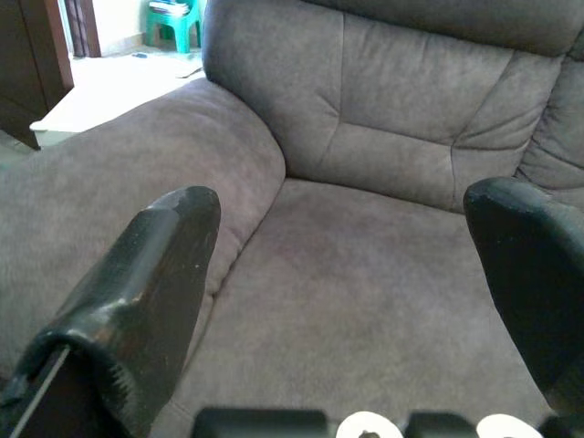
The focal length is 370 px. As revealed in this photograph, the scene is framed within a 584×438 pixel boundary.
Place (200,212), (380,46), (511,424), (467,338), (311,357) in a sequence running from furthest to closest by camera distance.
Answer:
(380,46) > (467,338) > (311,357) > (200,212) > (511,424)

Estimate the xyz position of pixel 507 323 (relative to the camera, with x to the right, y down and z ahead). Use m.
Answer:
(0.050, 0.027, 0.085)

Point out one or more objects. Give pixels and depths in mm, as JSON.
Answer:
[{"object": "sofa seat", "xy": [364, 301], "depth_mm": 470}]

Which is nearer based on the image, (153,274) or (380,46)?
(153,274)

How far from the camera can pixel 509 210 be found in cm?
8.2

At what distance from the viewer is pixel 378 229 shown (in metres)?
0.609

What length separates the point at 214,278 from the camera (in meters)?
0.434

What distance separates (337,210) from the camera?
649 mm

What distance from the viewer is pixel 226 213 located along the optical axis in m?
0.495

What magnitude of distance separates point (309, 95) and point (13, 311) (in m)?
0.566

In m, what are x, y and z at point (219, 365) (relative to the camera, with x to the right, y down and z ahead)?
(-0.080, 0.173, 0.399)

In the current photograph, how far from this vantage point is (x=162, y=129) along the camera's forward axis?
1.741 ft

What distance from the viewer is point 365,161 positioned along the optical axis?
719 millimetres

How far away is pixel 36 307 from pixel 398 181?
613mm

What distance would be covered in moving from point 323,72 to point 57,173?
19.14 inches

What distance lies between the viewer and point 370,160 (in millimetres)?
717

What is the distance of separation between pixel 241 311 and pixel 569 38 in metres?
0.752

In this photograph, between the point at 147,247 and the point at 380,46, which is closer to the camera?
the point at 147,247
